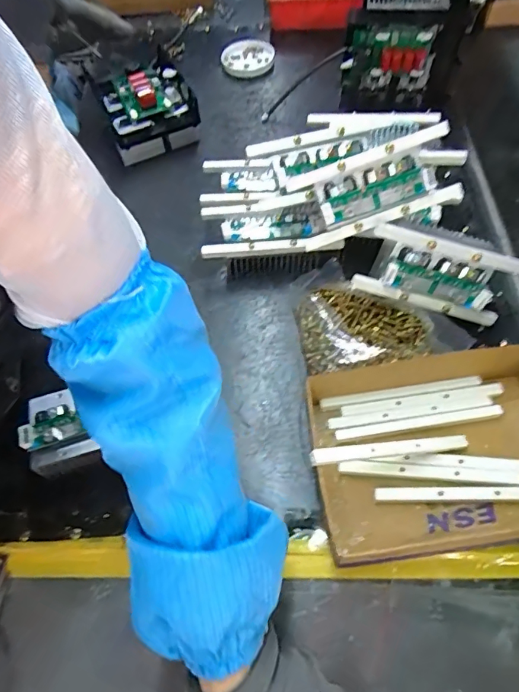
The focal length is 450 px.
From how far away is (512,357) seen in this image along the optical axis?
49.1 centimetres

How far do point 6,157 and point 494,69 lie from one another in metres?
0.98

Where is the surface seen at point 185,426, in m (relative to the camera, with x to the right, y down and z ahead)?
(-0.044, 0.048, 0.268)

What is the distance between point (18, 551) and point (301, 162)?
21.33 inches

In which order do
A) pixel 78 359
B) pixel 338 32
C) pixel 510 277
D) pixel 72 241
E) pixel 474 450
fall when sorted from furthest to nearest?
pixel 338 32
pixel 510 277
pixel 474 450
pixel 78 359
pixel 72 241

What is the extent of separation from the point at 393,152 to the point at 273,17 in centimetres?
62.0

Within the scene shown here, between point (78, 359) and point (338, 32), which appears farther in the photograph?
point (338, 32)

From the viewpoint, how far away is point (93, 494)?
0.48 metres

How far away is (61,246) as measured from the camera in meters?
0.23

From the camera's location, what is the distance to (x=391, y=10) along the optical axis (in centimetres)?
71.6

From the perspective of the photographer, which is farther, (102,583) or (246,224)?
(246,224)

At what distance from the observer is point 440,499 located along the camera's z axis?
454 millimetres

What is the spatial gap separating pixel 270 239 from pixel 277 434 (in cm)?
25.0

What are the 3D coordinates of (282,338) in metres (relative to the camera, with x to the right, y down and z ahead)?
(0.029, -0.009, 0.576)

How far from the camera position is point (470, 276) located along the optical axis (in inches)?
20.74

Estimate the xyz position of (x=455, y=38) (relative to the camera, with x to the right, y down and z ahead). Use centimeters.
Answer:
(31.2, -49.0, 71.7)

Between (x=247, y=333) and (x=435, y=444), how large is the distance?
0.845ft

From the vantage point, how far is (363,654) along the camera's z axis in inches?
16.18

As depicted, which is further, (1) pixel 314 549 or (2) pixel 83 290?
(1) pixel 314 549

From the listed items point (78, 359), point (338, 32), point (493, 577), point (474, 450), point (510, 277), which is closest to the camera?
point (78, 359)

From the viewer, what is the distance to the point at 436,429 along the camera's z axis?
0.49m

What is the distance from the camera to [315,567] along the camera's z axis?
0.45 metres

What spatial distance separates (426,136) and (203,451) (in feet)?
1.39
